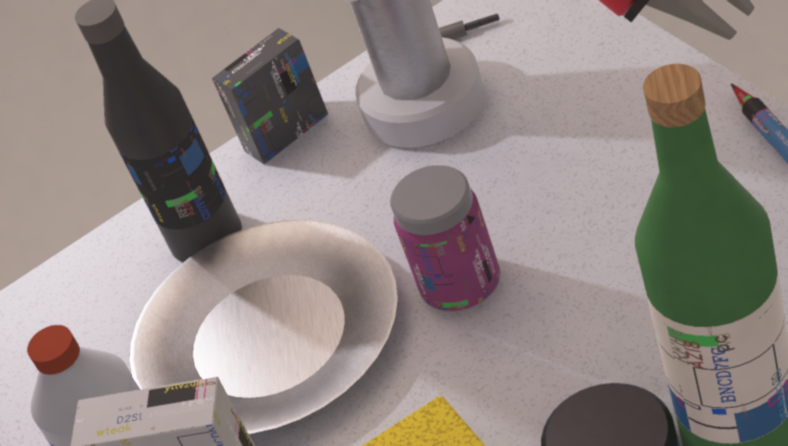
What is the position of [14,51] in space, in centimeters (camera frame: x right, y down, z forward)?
(-62.0, -28.0, 280.7)

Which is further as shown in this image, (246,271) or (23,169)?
(23,169)

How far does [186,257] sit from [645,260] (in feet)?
1.569

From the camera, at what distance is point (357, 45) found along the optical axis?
101.60 inches

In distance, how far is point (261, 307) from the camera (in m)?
1.275

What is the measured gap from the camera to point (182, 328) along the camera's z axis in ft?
4.183

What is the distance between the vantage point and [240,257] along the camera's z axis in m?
1.306

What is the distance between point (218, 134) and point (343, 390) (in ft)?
4.542

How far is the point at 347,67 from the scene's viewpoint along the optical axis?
1.451 m

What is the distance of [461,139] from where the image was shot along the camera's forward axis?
1351 mm

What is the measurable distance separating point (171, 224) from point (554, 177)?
292 mm

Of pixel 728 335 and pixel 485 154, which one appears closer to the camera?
pixel 728 335

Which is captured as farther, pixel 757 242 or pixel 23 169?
pixel 23 169

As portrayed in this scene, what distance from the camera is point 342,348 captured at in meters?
1.221

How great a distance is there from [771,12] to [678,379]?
1.470 metres

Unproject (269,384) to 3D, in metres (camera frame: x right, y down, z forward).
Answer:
(-0.088, 0.114, 1.220)

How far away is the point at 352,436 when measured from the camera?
1172mm
